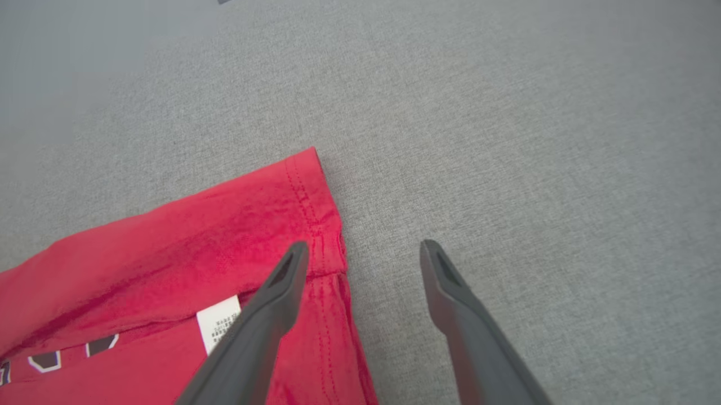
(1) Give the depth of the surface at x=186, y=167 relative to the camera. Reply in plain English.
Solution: The camera is 191 mm from the surface at x=186, y=167.
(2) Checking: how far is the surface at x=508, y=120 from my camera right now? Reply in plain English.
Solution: It's roughly 157 mm from the lens.
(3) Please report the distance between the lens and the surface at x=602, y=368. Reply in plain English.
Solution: 108 mm.
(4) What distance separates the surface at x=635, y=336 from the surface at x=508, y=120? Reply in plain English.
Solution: Best guess: 116 mm.
